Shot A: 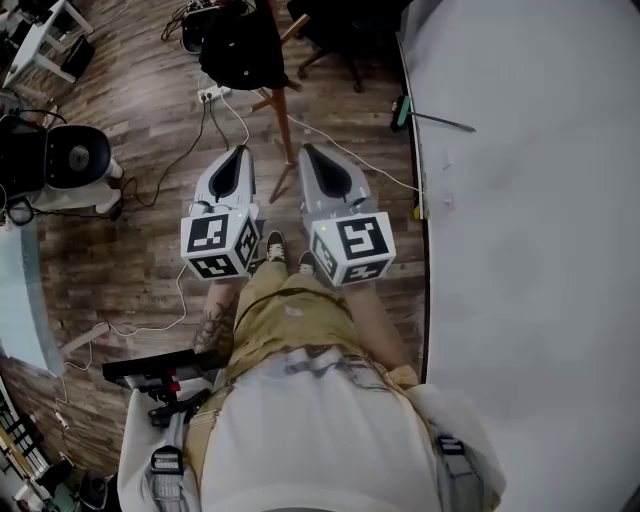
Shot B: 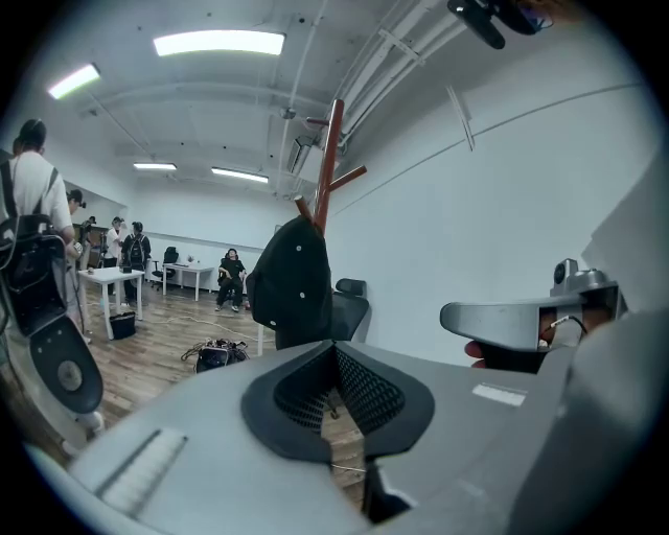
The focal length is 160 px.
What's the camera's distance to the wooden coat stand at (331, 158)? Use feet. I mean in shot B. 1.1 feet
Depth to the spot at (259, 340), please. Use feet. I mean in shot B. 5.1 feet
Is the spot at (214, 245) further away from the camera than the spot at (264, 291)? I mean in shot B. Yes
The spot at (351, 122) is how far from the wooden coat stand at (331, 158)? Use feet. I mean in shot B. 5.3 feet
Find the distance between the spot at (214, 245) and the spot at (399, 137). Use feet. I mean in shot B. 15.1 feet
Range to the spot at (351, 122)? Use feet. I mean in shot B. 4.4 feet
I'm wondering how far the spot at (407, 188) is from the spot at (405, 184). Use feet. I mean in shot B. 0.2 feet
